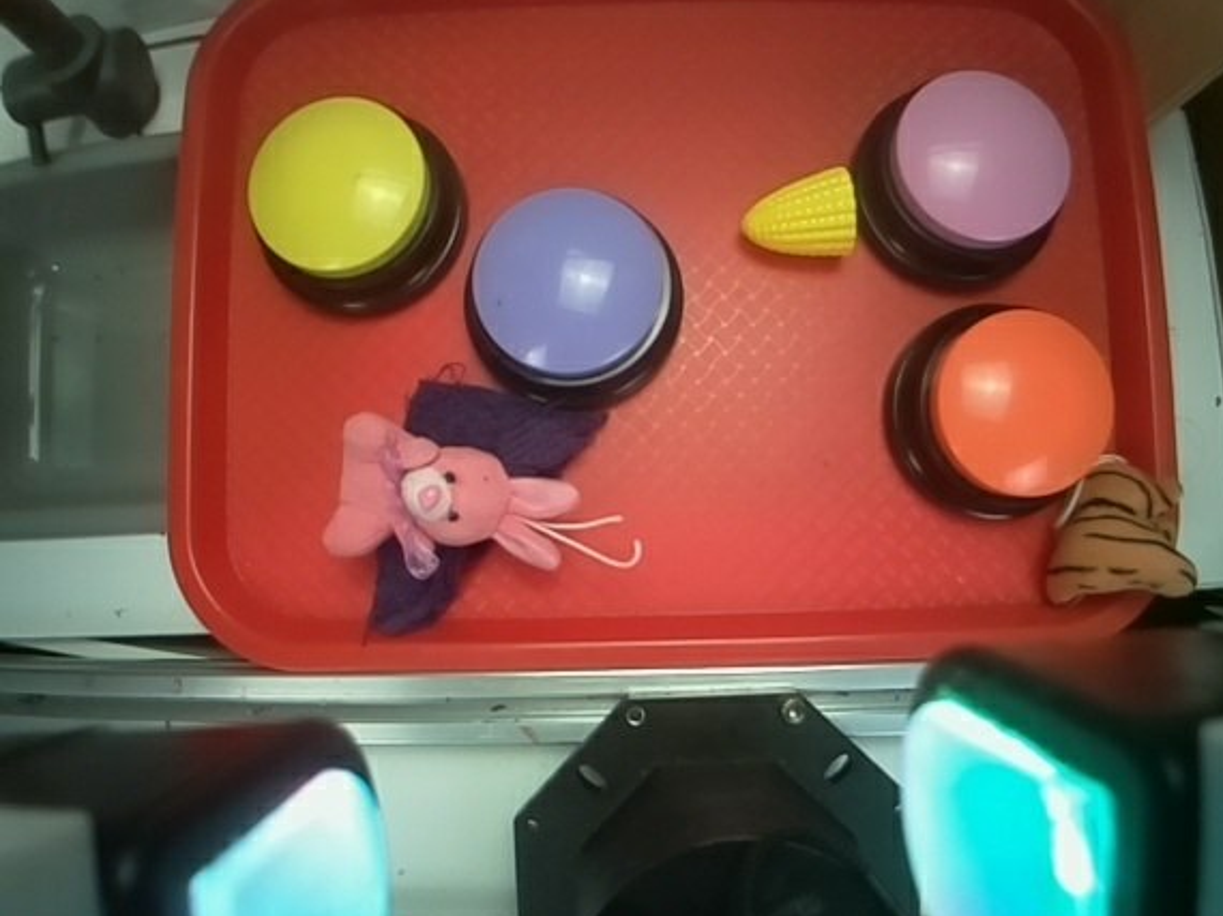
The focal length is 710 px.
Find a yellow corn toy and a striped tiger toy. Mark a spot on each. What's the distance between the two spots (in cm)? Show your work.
Yellow corn toy: pixel (803, 213), depth ≈ 27.5 cm
Striped tiger toy: pixel (1121, 537), depth ≈ 26.8 cm
Gap across the image ≈ 17.7 cm
Depth gap = 27.5 − 26.8 = 0.7 cm
Distance = √(gap across the image² + depth gap²) = √(17.7² + 0.7²) = 17.7 cm
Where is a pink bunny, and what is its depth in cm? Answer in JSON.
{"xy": [440, 492], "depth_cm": 25.8}
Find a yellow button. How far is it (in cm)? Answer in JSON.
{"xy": [337, 187], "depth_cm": 25.9}
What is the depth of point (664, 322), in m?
0.272
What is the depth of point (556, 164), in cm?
29.5
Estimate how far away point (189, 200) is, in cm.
28.1
